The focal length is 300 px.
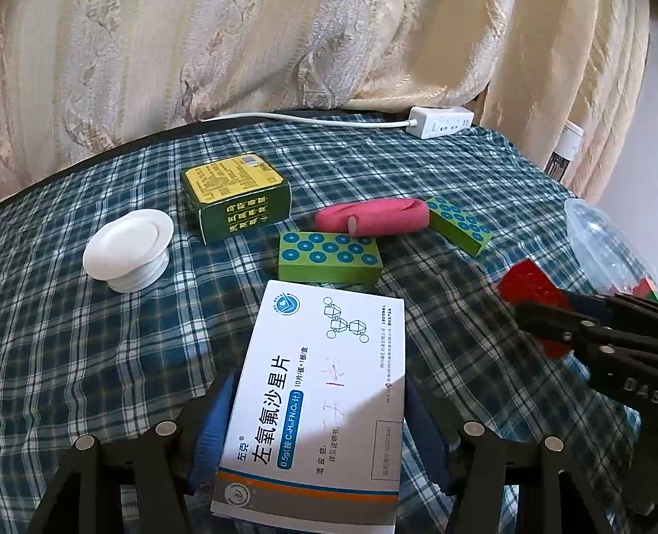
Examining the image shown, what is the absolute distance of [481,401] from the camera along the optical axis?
0.130m

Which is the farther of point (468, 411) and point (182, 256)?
point (182, 256)

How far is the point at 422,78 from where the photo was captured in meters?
0.390

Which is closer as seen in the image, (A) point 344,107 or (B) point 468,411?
(B) point 468,411

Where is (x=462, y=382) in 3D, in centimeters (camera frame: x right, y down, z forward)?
(7.2, 6.0, 13.7)

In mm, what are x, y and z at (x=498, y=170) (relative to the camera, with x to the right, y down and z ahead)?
(249, -147, 369)

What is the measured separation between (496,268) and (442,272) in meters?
0.053

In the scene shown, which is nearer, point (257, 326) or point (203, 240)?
point (257, 326)

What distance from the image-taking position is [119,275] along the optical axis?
0.446ft

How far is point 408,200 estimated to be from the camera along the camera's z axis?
205 millimetres

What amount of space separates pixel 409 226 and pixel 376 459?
14.6cm

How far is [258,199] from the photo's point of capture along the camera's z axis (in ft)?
0.625

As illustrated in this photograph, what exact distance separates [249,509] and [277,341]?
66mm

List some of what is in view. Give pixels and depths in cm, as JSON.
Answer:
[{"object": "white medicine box", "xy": [323, 389], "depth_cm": 10.1}]

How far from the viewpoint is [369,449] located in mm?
87

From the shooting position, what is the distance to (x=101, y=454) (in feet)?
0.170

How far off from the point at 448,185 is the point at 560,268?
14.7cm

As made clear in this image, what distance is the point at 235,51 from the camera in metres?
0.295
